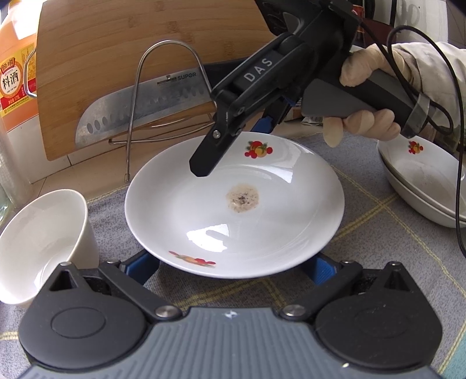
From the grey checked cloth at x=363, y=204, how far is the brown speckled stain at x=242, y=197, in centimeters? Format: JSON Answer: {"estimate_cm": 13}
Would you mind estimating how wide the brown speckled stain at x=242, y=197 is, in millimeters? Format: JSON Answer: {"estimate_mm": 28}
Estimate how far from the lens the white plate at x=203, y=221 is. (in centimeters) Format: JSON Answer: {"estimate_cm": 17}
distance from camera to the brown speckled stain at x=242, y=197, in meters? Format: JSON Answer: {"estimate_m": 0.19}
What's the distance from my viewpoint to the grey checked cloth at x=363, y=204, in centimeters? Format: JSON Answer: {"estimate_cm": 19}
